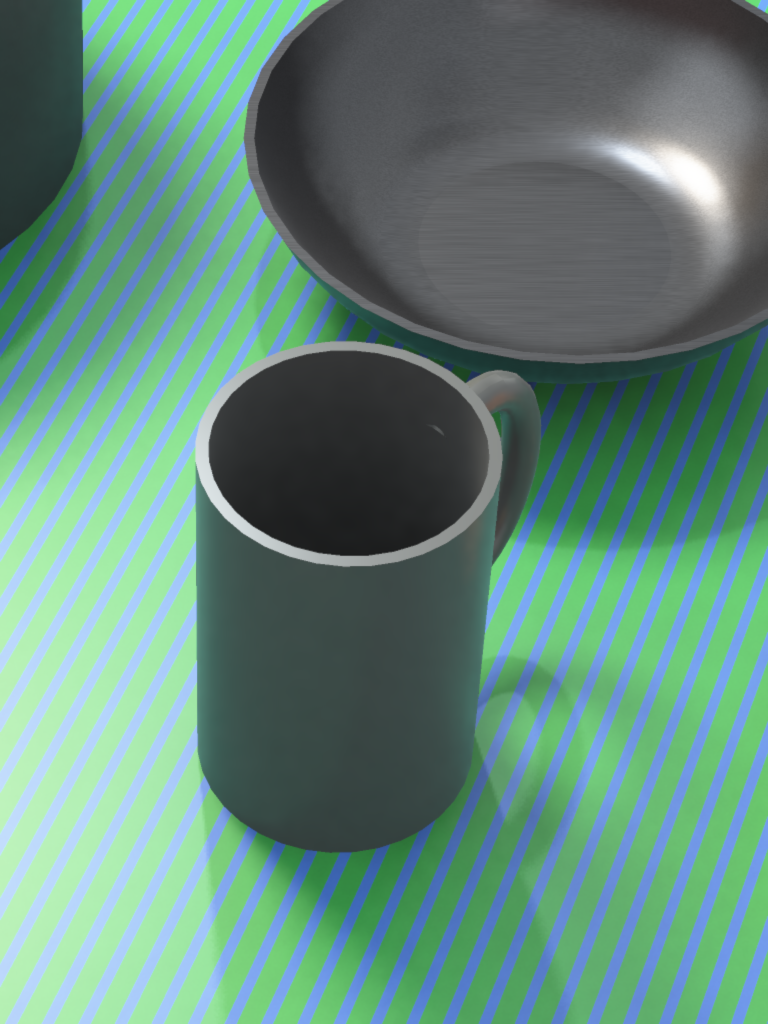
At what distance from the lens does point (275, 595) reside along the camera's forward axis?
70.5cm

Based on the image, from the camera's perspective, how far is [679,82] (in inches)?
37.07

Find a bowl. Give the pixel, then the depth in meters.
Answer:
(526,176), 0.936 meters

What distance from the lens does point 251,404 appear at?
73.6cm

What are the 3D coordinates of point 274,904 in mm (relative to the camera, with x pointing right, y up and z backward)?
(-27, -96, -761)

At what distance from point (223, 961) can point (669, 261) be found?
27.4 cm

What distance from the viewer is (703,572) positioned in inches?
33.01

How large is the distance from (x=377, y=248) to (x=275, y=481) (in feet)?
0.537

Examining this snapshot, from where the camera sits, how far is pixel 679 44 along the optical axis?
94.1cm

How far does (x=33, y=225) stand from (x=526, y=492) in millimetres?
204

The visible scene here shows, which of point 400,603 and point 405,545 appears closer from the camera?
point 400,603

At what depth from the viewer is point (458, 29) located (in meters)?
0.945

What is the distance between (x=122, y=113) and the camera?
3.128ft

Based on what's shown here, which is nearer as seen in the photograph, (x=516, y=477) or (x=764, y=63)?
(x=516, y=477)

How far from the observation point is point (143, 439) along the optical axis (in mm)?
863

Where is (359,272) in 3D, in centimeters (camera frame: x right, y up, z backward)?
(-0.7, 6.9, -89.5)

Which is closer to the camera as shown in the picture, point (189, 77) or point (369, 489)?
point (369, 489)

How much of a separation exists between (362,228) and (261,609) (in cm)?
22.7
